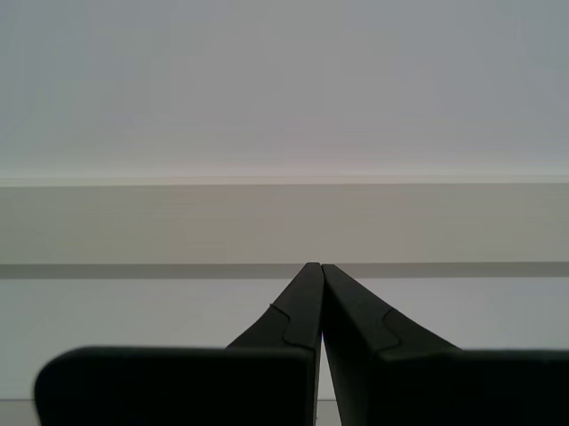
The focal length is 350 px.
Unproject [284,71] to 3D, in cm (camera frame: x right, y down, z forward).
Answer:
(0.0, -13.5, 33.6)

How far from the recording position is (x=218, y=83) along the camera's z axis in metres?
0.34

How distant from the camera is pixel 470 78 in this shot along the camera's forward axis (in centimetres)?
34.4

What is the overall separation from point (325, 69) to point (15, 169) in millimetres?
330

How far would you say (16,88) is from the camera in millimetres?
321

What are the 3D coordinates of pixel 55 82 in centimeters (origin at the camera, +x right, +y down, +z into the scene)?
(-21.1, -11.9, 32.0)

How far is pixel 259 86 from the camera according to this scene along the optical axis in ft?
1.12

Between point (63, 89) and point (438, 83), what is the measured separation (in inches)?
14.15

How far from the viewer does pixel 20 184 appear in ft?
1.18

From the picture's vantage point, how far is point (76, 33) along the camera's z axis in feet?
0.99

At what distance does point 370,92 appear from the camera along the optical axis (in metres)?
0.35

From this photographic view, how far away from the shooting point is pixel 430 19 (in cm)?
32.1

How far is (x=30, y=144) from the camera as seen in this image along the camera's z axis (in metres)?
0.34

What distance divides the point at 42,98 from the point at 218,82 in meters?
0.17

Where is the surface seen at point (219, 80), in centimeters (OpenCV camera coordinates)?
(-6.3, -12.7, 34.0)

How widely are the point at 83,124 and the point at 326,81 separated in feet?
0.79

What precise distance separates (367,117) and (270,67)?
0.11 metres

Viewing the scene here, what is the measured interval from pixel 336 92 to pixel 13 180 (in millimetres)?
345
